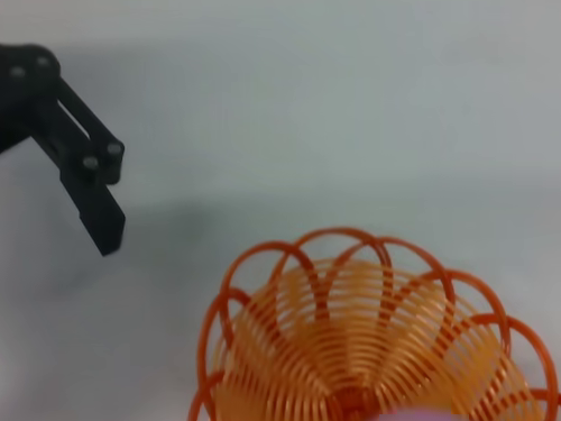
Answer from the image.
* **the basket @ [361, 322] camera distance:** 267 mm
* **the point at [201, 25] distance from viewpoint:** 439 mm
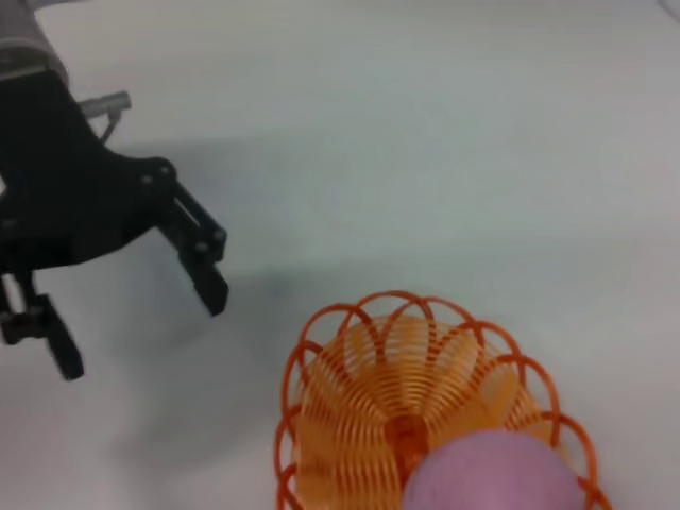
* **the basket @ [393, 394] camera distance:** 310 mm
* **the point at [200, 53] distance from viewpoint:** 568 mm
